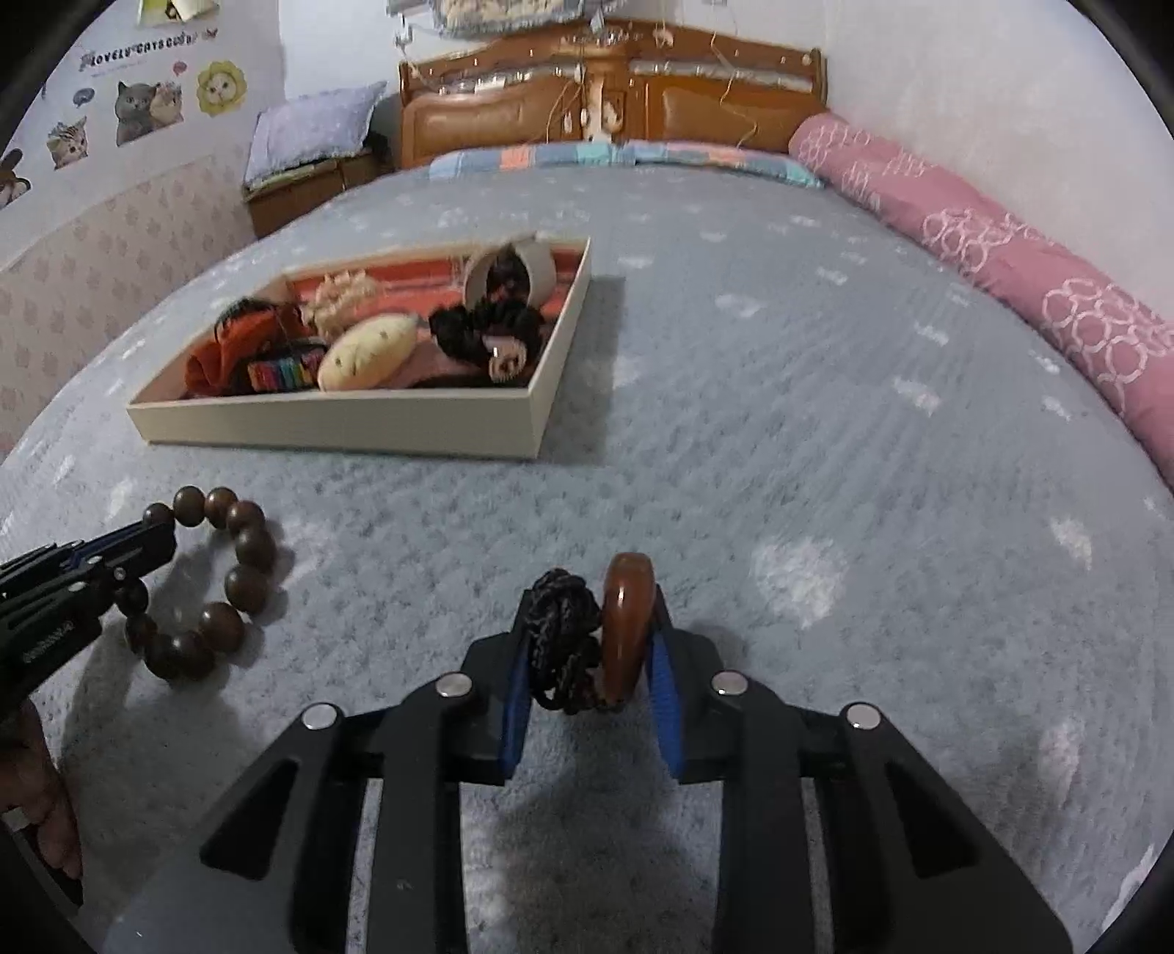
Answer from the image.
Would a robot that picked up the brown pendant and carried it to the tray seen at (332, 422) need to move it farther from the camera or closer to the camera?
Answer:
farther
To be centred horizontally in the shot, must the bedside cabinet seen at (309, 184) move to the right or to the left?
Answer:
right
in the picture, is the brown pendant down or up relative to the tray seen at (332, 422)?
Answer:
down
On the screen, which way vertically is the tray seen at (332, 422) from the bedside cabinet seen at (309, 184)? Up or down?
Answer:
down
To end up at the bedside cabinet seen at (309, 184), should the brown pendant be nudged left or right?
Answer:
left
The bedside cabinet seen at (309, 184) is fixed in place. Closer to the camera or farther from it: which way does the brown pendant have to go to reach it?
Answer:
farther
